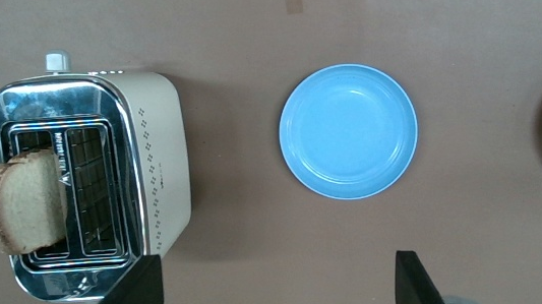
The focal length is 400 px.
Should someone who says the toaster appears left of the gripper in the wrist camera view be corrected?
no
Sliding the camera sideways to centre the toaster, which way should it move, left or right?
left
